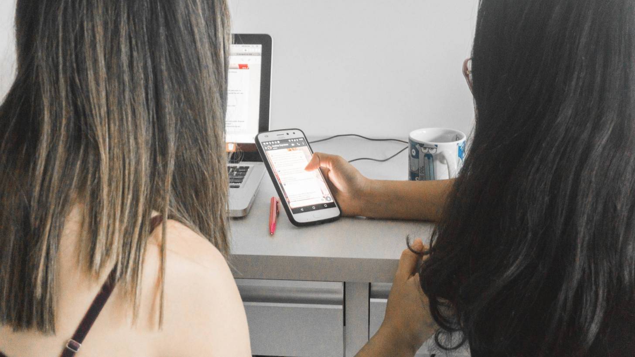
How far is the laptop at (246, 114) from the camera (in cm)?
108.3
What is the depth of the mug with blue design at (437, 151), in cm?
90.3
